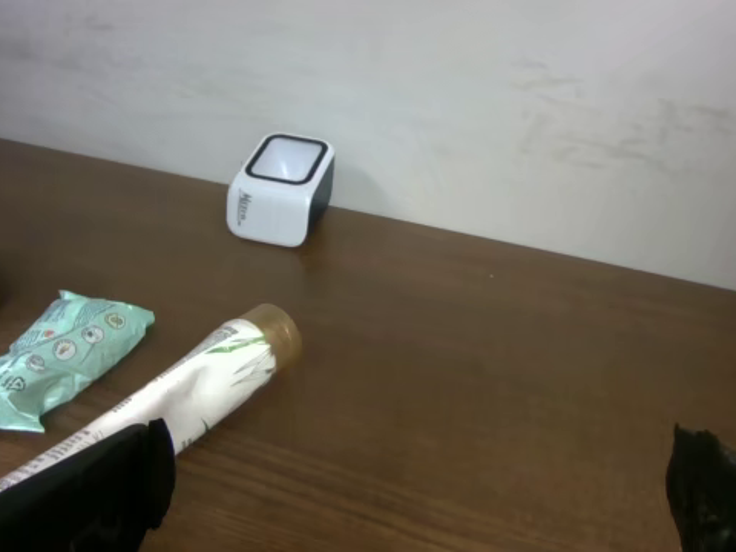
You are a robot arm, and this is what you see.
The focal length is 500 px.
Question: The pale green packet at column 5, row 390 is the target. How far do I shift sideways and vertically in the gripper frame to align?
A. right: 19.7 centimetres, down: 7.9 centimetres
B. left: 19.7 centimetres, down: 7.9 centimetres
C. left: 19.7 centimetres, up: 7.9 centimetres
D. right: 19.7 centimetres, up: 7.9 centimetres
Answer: B

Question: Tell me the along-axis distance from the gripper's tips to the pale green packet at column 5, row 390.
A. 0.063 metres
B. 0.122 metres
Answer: B

